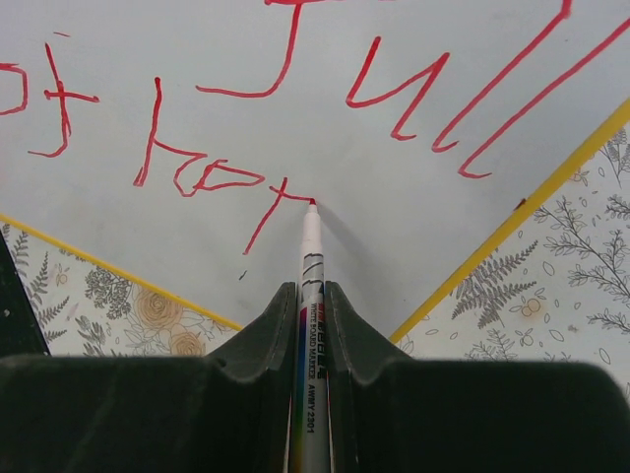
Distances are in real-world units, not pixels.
Distance, pixel 11,328 to pixel 68,171? Roughly is fine.
Answer:
8 in.
The white marker at 312,256 to pixel 405,75, how far? Roughly is fine.
Answer:
3 in.
Need depth of the white marker at 312,256 from the camera. Roughly is fine.
Answer:
6 in.
